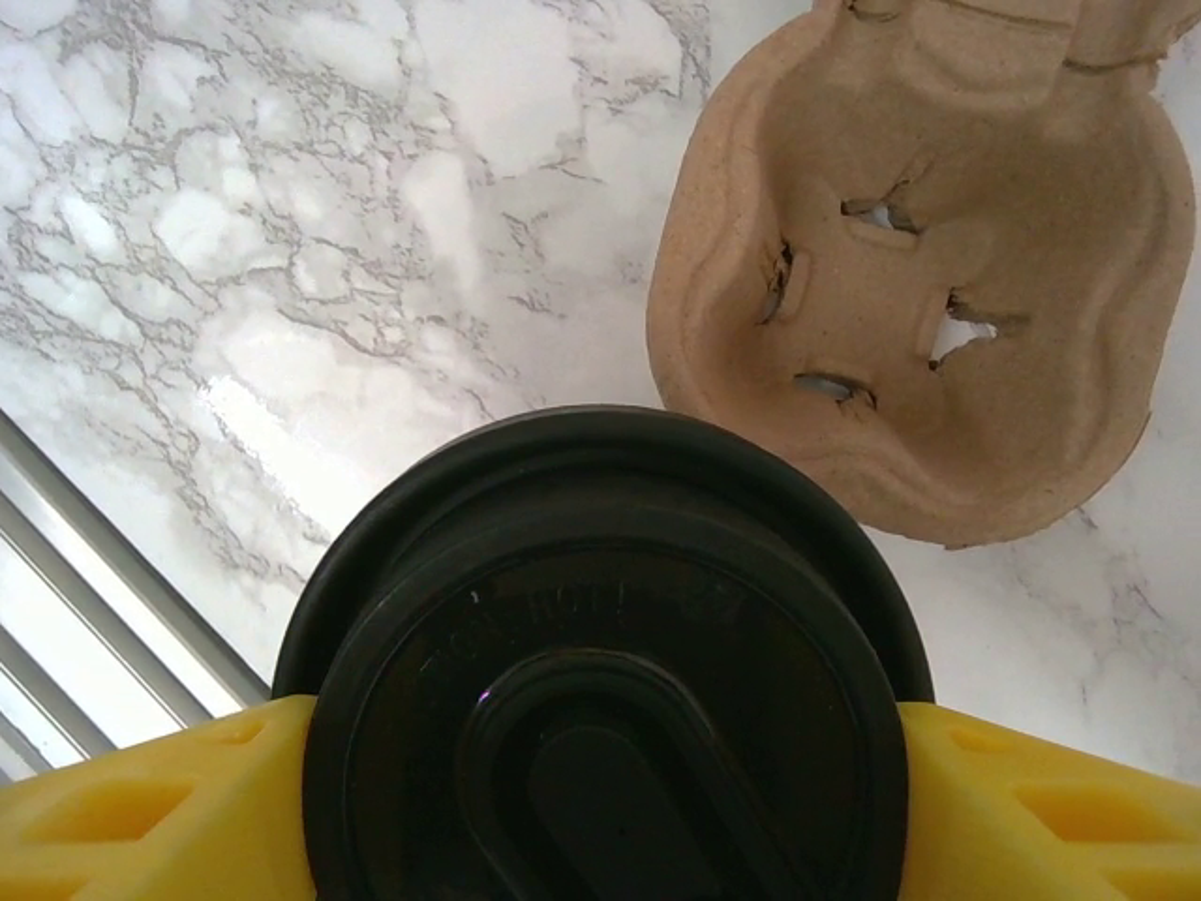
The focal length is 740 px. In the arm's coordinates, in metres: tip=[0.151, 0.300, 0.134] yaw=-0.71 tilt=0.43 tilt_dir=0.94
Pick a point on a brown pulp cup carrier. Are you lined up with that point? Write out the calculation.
Brown pulp cup carrier: pixel (907, 169)
Spot straight below the gripper: (604, 741)
Gap right in the picture ≈ 0.069 m
Gap up in the picture ≈ 0.104 m
Picture right, in the arm's axes = (cos(yaw), sin(yaw)) = (cos(-0.71), sin(-0.71)) = (0.758, -0.652)
Picture up, in the arm's axes = (-sin(yaw), cos(yaw)) = (0.652, 0.758)
Move = gap right × picture right + gap up × picture up = 0.069 × (0.758, -0.652) + 0.104 × (0.652, 0.758) = (0.120, 0.034) m
Goal = tip + move = (0.151, 0.300) + (0.120, 0.034) = (0.271, 0.334) m
Distance to move = √(0.120² + 0.034²) = 0.125 m
Lined up (within 0.02 m)? 0.125 ≥ 0.02, so no
